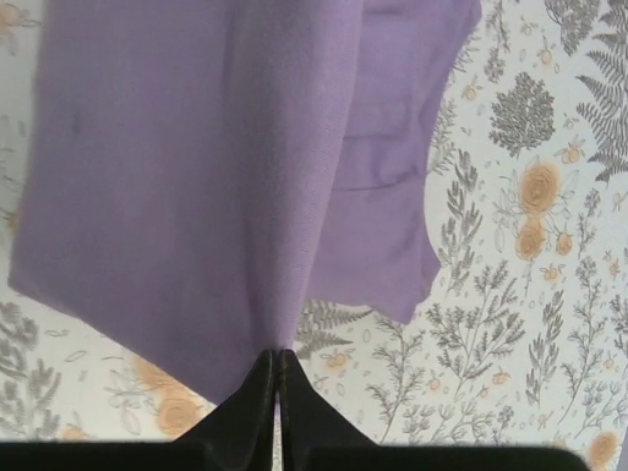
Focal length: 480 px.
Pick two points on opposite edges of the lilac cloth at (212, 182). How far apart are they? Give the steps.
True size ≈ 25.5 cm
Endpoints: (30, 158), (422, 211)
Size in the image = √((422 - 30)² + (211 - 158)²) = 396 px
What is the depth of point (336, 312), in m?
0.348
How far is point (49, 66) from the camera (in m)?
0.253
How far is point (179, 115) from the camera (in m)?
0.244
